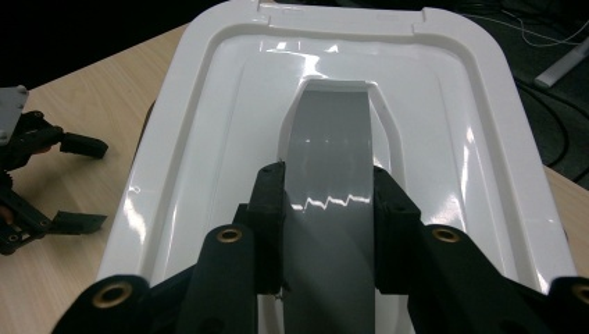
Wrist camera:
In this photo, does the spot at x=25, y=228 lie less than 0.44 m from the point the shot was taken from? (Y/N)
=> Y
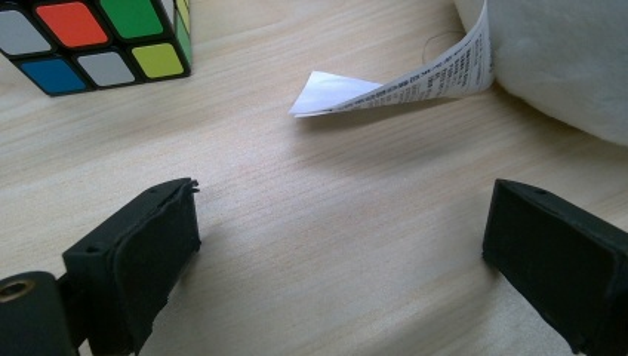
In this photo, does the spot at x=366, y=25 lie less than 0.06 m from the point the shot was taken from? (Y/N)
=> N
